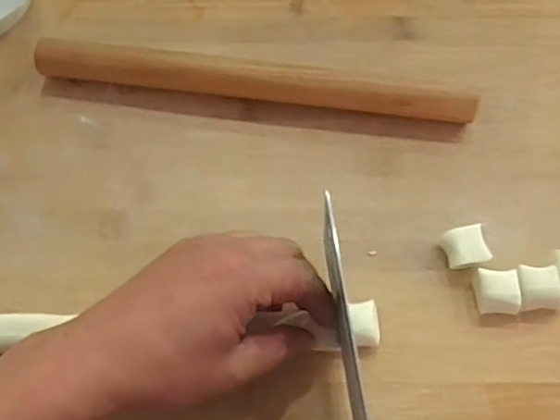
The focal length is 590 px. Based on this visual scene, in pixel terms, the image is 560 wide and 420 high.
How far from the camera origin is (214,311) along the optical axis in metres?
0.270

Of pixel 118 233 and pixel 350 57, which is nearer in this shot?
pixel 118 233

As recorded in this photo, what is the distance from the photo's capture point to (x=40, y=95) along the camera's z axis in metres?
0.423

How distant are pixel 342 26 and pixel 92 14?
190 millimetres

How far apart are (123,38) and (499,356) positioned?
0.336m

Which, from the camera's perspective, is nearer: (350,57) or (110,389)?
(110,389)

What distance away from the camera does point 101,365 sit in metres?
0.261

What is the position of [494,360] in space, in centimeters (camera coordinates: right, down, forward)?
(12.4, 8.7, 34.1)

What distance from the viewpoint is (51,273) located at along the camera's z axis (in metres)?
0.367

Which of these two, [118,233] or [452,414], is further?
[118,233]

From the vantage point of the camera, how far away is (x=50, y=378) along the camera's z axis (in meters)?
0.257

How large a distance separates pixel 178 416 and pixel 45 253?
0.133 metres

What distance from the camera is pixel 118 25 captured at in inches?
17.43

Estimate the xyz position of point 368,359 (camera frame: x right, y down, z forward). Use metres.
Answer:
(0.052, 0.088, 0.347)

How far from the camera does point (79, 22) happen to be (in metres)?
0.446

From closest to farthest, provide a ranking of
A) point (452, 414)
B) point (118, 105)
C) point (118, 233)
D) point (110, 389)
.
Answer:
point (110, 389) < point (452, 414) < point (118, 233) < point (118, 105)

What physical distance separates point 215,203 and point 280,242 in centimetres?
8.6

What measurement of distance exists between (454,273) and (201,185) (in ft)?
0.566

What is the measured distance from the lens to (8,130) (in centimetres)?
41.5

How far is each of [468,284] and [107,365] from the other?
21.6cm

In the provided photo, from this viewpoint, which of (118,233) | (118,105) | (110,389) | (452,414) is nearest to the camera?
(110,389)

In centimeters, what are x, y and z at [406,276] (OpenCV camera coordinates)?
(7.8, 4.1, 36.6)

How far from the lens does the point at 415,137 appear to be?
40.5cm
